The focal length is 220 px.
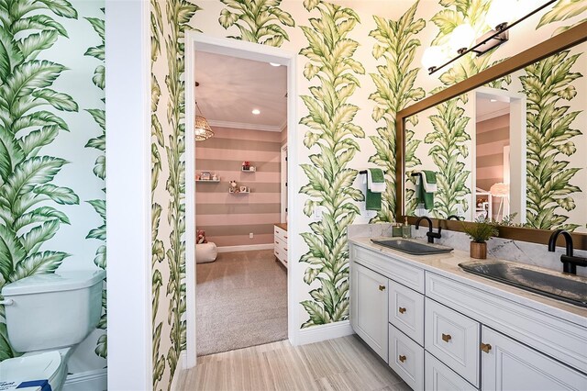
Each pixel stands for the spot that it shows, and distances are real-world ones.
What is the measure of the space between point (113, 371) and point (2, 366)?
0.63m

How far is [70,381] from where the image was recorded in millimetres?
1358

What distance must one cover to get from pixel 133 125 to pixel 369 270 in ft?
6.01

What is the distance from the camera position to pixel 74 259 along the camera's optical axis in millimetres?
1357

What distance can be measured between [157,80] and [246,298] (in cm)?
256

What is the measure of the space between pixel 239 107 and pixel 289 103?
8.28ft

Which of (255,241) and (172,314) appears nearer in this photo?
(172,314)

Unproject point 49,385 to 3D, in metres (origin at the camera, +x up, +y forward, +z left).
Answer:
(-0.82, 0.96, 1.05)

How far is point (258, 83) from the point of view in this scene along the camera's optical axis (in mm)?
3240

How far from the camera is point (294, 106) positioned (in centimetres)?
195

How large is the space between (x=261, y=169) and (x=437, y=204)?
13.2 feet

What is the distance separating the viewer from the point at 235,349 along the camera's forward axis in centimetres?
193

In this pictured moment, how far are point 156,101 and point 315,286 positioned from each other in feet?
6.03

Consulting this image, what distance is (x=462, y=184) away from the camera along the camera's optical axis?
173cm

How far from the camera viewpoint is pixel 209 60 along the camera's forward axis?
105 inches

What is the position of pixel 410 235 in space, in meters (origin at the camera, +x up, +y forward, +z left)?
(-0.37, 2.08, -1.09)

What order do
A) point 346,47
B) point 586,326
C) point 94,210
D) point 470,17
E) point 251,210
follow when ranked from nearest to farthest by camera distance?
1. point 586,326
2. point 94,210
3. point 470,17
4. point 346,47
5. point 251,210

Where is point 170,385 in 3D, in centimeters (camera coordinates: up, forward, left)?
(-119, 140, 78)

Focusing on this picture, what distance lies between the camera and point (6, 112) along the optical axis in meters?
1.25

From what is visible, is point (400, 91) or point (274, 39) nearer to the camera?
point (274, 39)

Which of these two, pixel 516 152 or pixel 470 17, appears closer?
pixel 516 152

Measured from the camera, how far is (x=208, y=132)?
3527mm

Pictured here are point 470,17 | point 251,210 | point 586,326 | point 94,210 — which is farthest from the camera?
point 251,210
